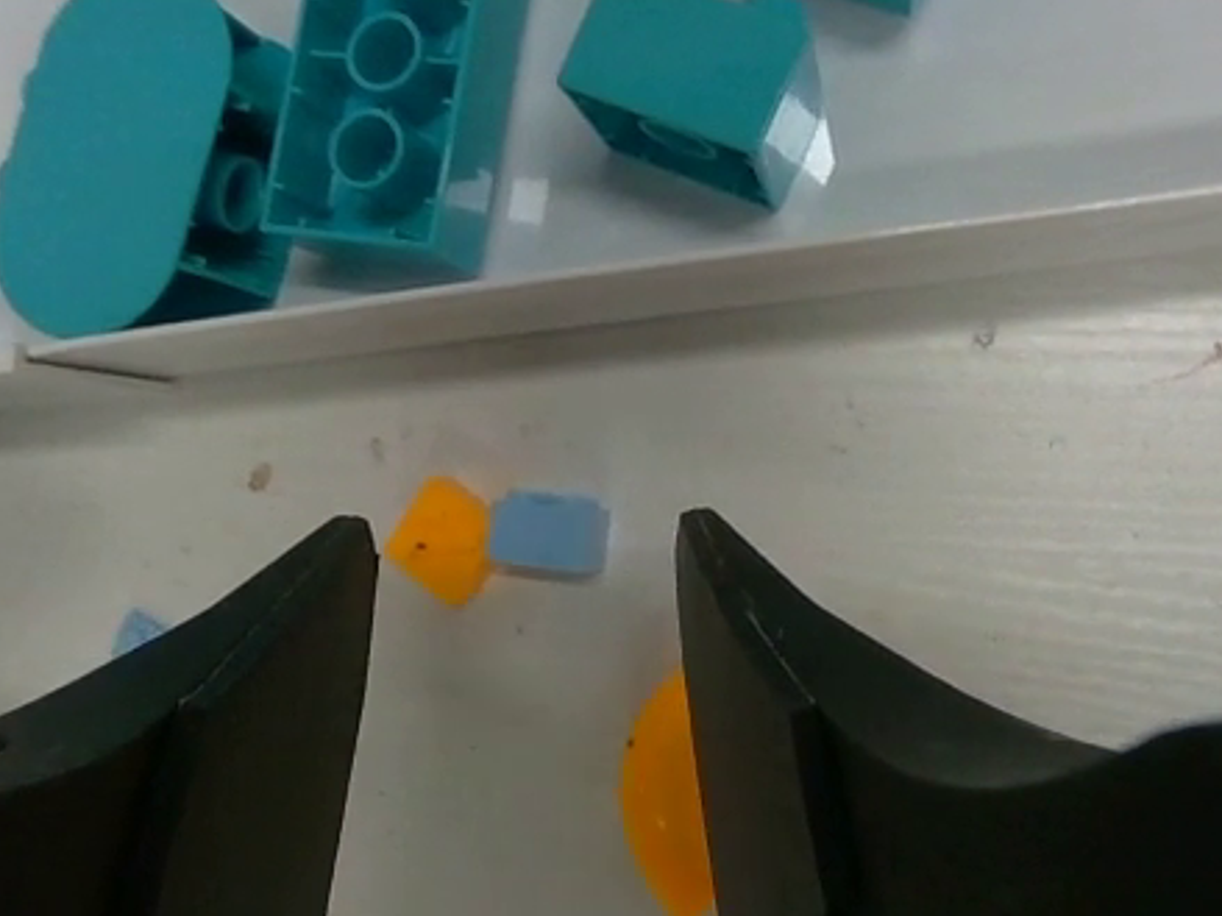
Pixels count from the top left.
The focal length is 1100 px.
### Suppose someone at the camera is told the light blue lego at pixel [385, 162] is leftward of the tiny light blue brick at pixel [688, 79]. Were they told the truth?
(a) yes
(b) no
a

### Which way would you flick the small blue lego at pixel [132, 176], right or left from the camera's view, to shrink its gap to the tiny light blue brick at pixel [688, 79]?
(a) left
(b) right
b

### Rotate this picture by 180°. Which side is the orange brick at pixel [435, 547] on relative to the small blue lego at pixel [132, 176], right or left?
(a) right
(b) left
b

